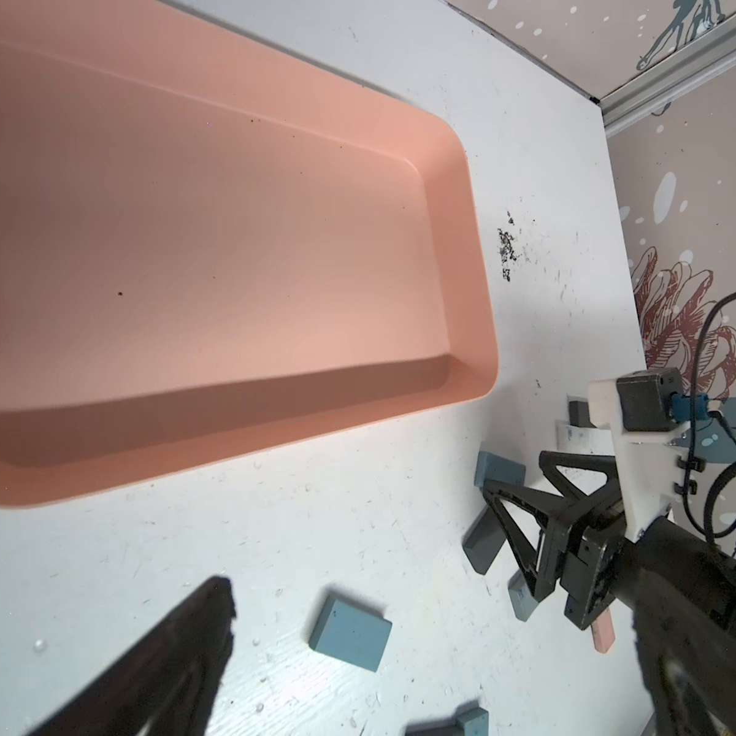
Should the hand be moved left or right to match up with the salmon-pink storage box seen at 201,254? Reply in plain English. With the gripper as reference, the salmon-pink storage box seen at 201,254 sits to the left.
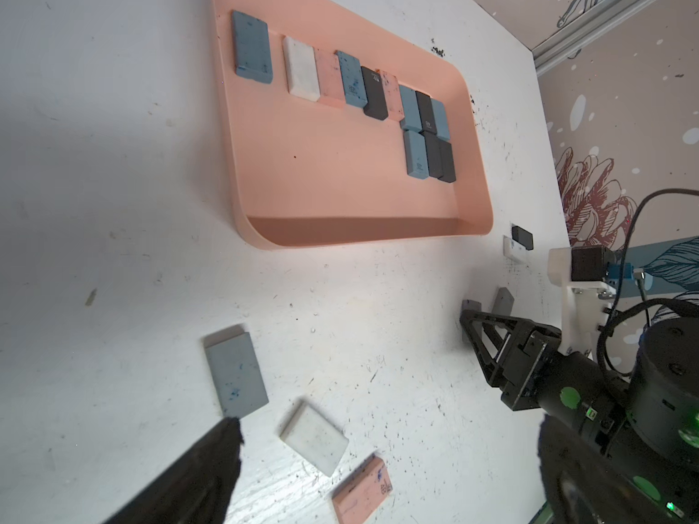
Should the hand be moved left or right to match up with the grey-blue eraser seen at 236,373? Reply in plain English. With the gripper as reference, the grey-blue eraser seen at 236,373 sits to the left.
